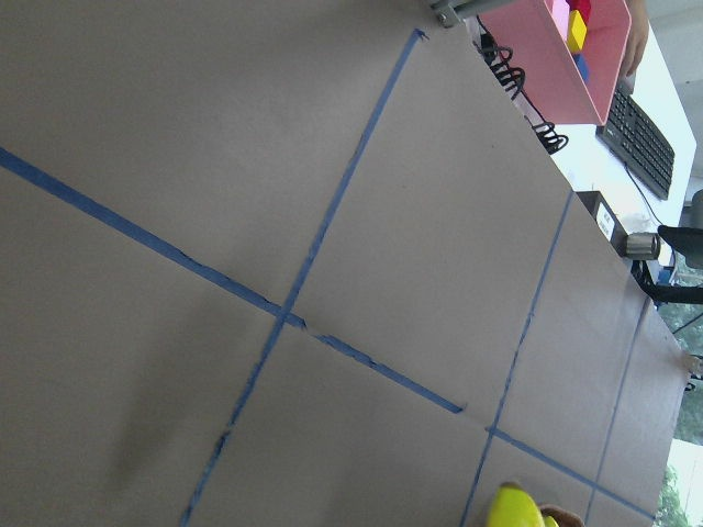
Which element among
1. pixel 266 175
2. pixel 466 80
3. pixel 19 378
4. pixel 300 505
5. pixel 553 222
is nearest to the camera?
pixel 19 378

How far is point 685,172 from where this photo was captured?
149.6cm

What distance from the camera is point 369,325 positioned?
527mm

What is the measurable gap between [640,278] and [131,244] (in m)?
1.131

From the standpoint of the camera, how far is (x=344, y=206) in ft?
1.623

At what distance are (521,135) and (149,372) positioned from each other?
1.841ft

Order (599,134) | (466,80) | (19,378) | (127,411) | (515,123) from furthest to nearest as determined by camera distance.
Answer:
1. (599,134)
2. (515,123)
3. (466,80)
4. (127,411)
5. (19,378)

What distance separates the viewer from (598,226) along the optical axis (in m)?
0.879

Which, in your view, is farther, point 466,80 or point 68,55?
point 466,80

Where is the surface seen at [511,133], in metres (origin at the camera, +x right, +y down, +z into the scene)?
(0.213, -0.178, 0.682)

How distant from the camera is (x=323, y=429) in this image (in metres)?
0.492

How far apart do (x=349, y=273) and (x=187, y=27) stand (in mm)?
254

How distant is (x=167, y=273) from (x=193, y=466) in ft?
0.508

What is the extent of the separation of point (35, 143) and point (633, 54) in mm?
1115

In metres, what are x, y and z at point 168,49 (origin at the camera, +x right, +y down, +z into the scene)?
(-0.135, -0.159, 0.375)

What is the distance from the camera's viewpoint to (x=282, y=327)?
1.493ft

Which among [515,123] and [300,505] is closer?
[300,505]

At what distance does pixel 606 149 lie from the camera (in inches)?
43.89

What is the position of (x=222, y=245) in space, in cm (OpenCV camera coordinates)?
(-10.4, -1.7, 41.2)

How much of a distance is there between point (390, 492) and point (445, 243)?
11.31 inches

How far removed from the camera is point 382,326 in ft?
1.770

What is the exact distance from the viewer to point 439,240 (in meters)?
0.595

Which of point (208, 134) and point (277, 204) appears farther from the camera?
point (277, 204)
